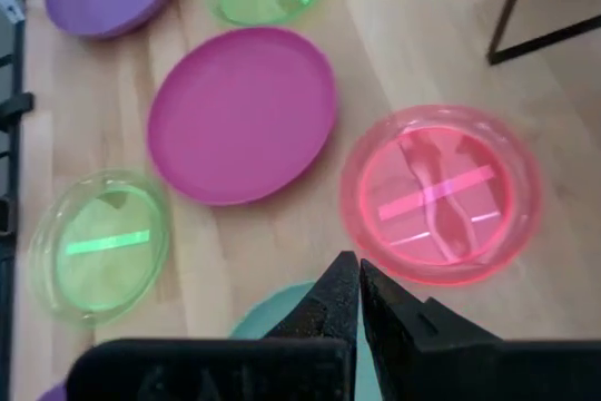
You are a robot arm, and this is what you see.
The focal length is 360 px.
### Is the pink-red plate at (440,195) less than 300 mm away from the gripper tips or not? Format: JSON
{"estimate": true}

